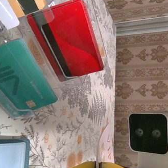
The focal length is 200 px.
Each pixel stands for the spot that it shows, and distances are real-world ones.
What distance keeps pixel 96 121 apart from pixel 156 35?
18.46 inches

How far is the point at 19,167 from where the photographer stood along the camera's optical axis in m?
0.23

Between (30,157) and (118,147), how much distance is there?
542 mm

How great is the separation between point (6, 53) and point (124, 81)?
65.5 centimetres

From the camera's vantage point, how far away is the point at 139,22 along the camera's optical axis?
78.5 centimetres

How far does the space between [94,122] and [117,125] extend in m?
0.29

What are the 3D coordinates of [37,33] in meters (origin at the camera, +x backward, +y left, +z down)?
(-0.204, 0.046, -0.050)

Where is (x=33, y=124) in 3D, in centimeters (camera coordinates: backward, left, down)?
(-27.3, 6.9, 5.6)

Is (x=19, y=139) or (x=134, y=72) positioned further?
(x=134, y=72)

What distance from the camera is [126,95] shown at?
2.553 feet

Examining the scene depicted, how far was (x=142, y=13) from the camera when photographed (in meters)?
0.74

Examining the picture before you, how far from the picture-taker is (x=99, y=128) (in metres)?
0.54

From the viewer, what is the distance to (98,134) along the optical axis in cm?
53.1

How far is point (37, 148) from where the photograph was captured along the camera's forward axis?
27.9 cm

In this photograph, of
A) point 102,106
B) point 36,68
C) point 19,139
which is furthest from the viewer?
point 102,106

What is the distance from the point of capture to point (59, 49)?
0.22 m

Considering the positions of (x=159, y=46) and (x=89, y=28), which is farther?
(x=159, y=46)
